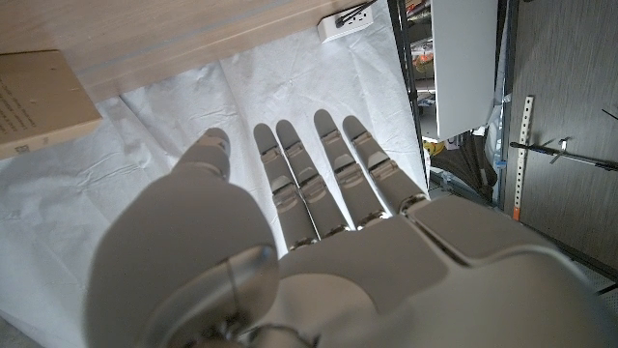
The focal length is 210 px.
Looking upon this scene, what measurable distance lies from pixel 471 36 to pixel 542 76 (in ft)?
1.610

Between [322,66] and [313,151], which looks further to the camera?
[313,151]

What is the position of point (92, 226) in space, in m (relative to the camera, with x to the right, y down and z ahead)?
(-0.743, 0.148, 0.749)

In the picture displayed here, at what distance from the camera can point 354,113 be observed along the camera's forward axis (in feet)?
2.479

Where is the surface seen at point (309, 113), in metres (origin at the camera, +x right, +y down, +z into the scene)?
(0.015, -0.211, 0.736)

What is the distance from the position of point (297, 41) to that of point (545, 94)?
1.742 meters

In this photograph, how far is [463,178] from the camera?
232.2cm

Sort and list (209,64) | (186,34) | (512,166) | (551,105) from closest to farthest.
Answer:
(186,34) → (209,64) → (551,105) → (512,166)

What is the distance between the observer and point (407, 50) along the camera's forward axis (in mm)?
769

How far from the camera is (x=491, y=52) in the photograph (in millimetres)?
1514

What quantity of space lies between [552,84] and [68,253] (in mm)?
2575

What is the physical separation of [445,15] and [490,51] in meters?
0.452

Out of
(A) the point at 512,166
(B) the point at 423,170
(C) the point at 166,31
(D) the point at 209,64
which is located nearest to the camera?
(C) the point at 166,31

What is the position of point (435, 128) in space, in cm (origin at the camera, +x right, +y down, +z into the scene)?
(109.6, -40.7, 181.6)

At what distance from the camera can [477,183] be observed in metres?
2.180

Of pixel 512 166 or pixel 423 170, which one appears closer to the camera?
pixel 423 170

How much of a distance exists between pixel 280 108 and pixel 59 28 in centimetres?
51.3

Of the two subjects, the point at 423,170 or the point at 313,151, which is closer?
the point at 313,151

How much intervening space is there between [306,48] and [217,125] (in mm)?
363

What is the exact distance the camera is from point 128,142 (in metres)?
0.684

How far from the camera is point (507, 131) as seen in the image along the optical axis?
1699mm

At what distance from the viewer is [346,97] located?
0.728 metres

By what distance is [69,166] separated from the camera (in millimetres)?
666
